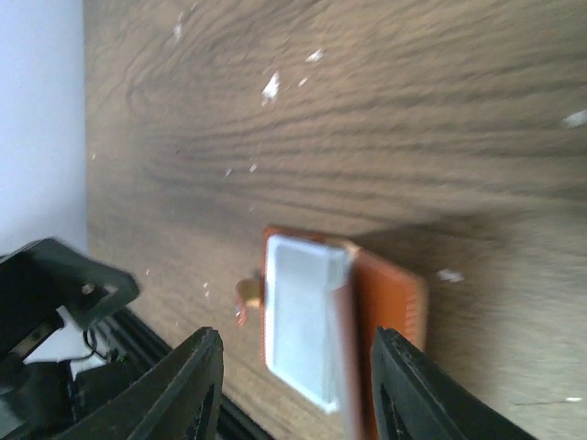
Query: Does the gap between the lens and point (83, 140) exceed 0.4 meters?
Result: Yes.
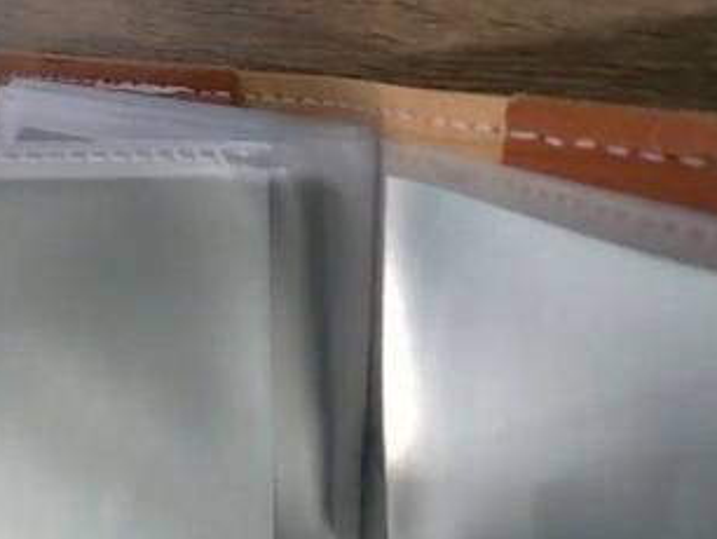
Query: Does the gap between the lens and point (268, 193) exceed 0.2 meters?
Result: No.
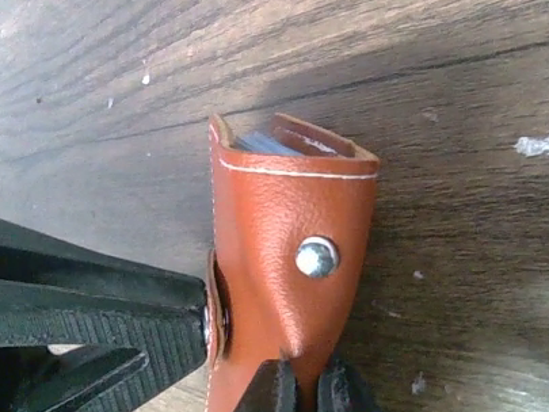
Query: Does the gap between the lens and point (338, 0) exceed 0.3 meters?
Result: No.
